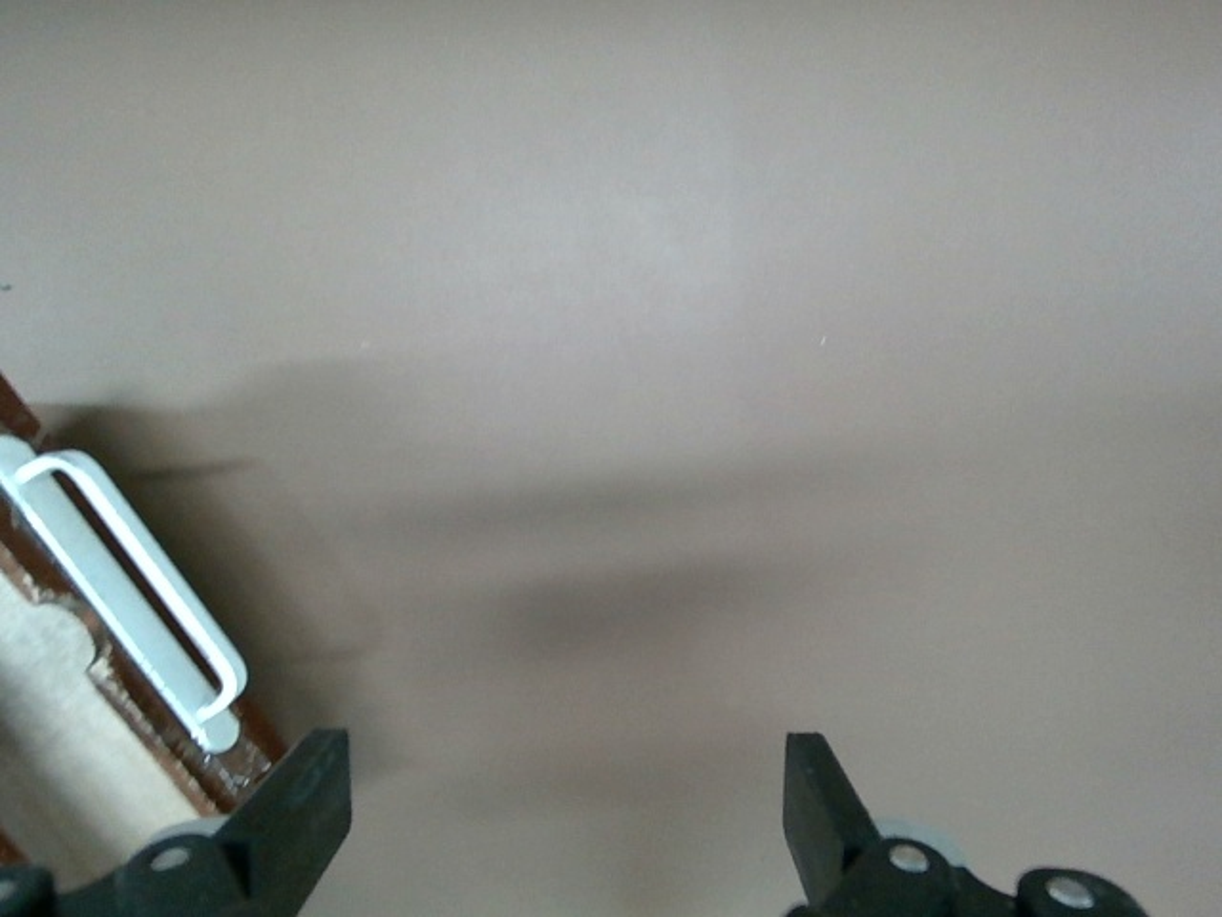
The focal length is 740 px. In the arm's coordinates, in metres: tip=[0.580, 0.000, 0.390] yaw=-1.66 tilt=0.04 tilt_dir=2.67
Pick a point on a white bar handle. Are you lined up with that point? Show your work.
White bar handle: pixel (125, 595)
Spot straight below the gripper: (604, 432)
Gap right in the picture ≈ -0.301 m
Gap up in the picture ≈ -0.084 m
Picture right, in the arm's axes = (cos(yaw), sin(yaw)) = (cos(-1.66), sin(-1.66)) = (-0.089, -0.996)
Picture up, in the arm's axes = (-sin(yaw), cos(yaw)) = (0.996, -0.089)
Move = gap right * picture right + gap up * picture up = -0.301 * (-0.089, -0.996) + (-0.084) * (0.996, -0.089) = (-0.057, 0.307) m
New position = tip + move = (0.580, 0.000) + (-0.057, 0.307) = (0.523, 0.307) m
Length of the move = sqrt((-0.057)^2 + 0.307^2) = 0.312 m
Lined up (within 0.02 m)? 0.312 >= 0.02, so no
